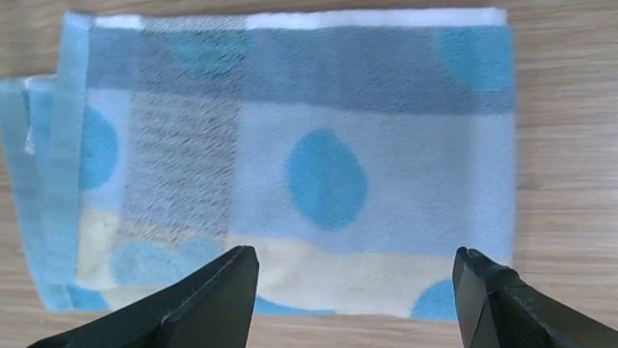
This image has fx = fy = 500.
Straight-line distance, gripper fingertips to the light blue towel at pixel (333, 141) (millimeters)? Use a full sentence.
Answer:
The Euclidean distance from the gripper fingertips to the light blue towel at pixel (333, 141) is 81 millimeters.
